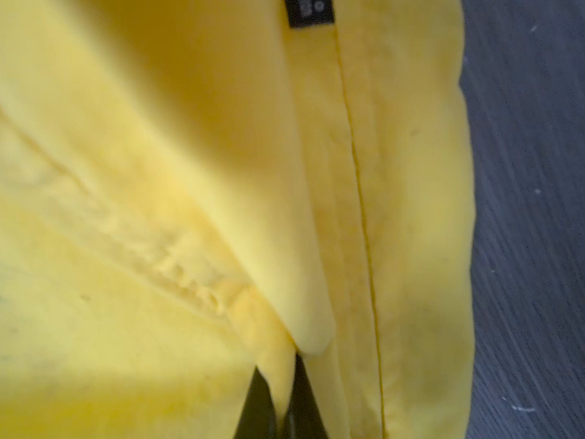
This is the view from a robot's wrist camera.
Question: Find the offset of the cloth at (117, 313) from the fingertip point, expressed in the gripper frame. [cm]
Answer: left: 5.0, up: 2.4, back: 0.1

